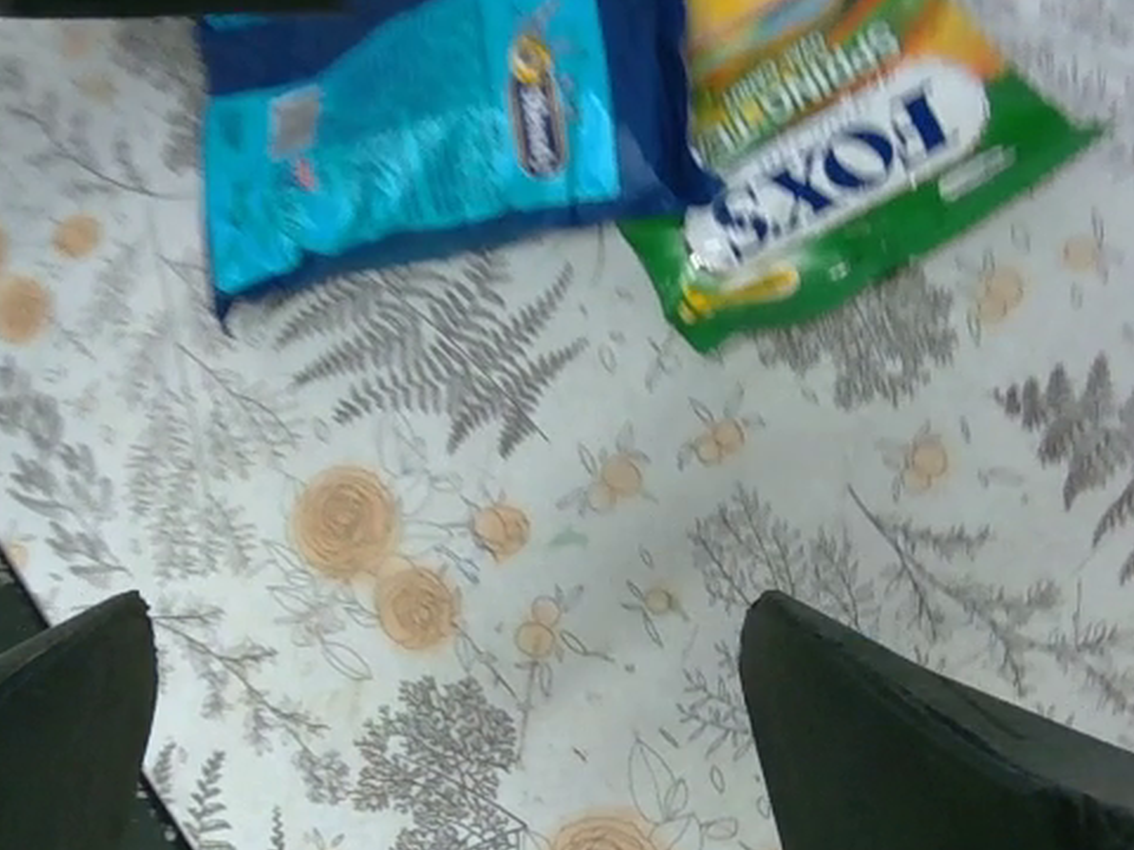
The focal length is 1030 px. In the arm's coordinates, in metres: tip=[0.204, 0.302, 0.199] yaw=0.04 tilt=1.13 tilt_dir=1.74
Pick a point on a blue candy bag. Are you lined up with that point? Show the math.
Blue candy bag: at (452, 119)
Where the gripper would land if it went straight down: (622, 681)
Offset right in the image: about -0.038 m
Offset up in the image: about 0.177 m
Image right, in the arm's axes = (cos(yaw), sin(yaw)) = (cos(0.04), sin(0.04)) = (0.999, 0.040)
Image up, in the arm's axes = (-sin(yaw), cos(yaw)) = (-0.040, 0.999)
Move = offset right * image right + offset up * image up = -0.038 * (0.999, 0.040) + 0.177 * (-0.040, 0.999) = (-0.045, 0.175) m
Target = tip + move = (0.204, 0.302) + (-0.045, 0.175) = (0.159, 0.477) m
Length of the move = sqrt((-0.045)^2 + 0.175^2) = 0.181 m
Lined up (within 0.02 m)? 0.181 >= 0.02, so no
